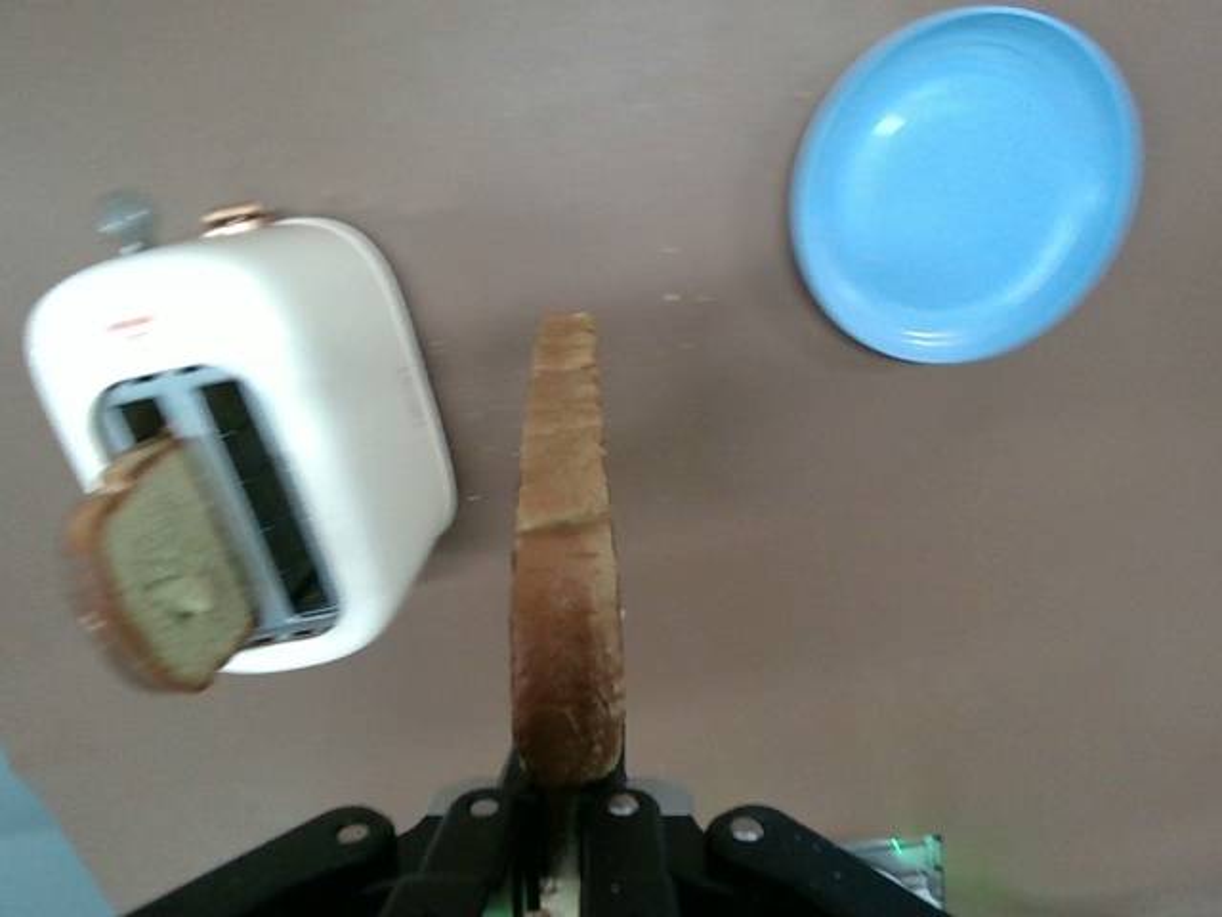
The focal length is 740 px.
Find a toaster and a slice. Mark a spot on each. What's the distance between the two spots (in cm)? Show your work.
Toaster: pixel (256, 339), depth: about 32.9 cm
Slice: pixel (163, 591), depth: about 32.5 cm
Gap across the image: about 11.9 cm
Depth gap = 32.9 - 32.5 = 0.4 cm
Straight-line distance = sqrt(gap across the image^2 + depth gap^2) = sqrt(11.9^2 + 0.4^2) = 11.9 cm
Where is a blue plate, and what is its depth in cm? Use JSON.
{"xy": [969, 167], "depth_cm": 44.4}
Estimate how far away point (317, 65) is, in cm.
43.1
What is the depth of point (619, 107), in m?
0.439
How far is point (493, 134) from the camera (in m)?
0.445
